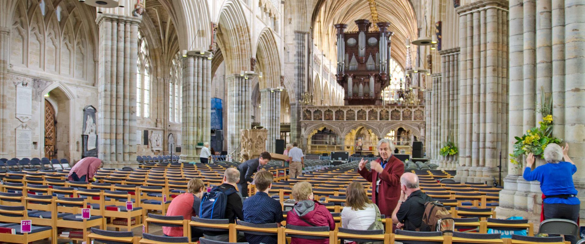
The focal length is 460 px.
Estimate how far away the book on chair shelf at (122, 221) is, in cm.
707.4
